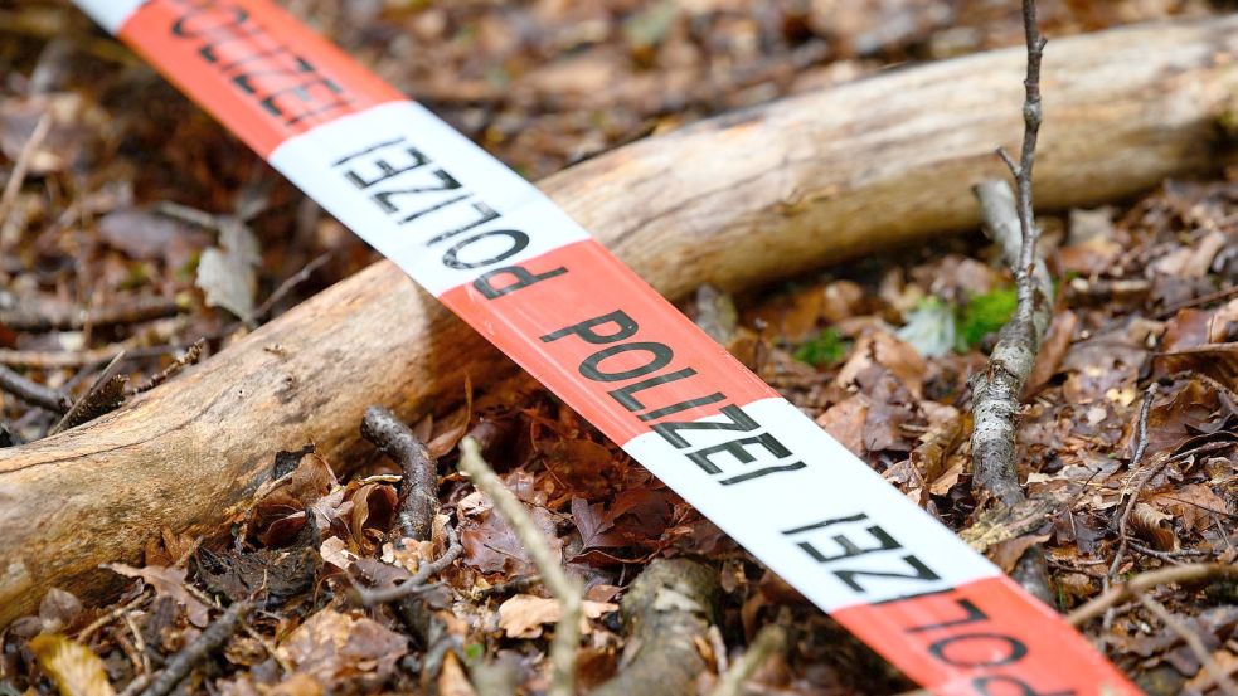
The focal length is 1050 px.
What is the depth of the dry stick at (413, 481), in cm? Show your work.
Edges: (376, 406), (426, 540)
True span ≈ 34.2 cm
Span in pixels = √((426 - 376)² + (540 - 406)²) = 143 px
Distance from the camera = focal length × true span / span in pixels = 1050 × 34.2 / 143 = 251.1 cm
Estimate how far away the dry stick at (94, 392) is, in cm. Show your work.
Edges: (126, 351), (50, 435)
True span ≈ 26.8 cm
Span in pixels = √((126 - 50)² + (435 - 351)²) = 113 px
Distance from the camera = focal length × true span / span in pixels = 1050 × 26.8 / 113 = 249.0 cm
